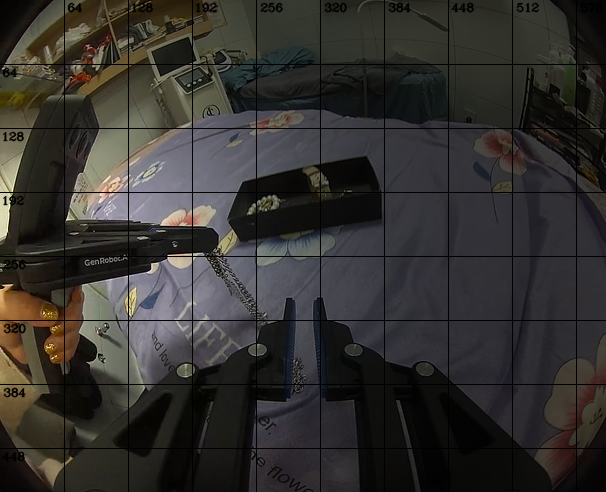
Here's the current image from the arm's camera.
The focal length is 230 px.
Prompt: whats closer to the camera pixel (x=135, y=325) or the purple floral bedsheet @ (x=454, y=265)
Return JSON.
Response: {"estimate": "purple floral bedsheet @ (x=454, y=265)"}

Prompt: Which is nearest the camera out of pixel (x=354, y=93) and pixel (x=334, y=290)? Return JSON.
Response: {"estimate": "pixel (x=334, y=290)"}

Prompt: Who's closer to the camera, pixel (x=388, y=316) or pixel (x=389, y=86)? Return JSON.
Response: {"estimate": "pixel (x=388, y=316)"}

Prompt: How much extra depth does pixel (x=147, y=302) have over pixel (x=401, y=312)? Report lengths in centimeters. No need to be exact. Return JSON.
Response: {"estimate_cm": 9}

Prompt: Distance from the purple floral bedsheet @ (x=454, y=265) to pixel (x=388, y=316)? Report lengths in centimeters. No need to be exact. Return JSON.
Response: {"estimate_cm": 9}

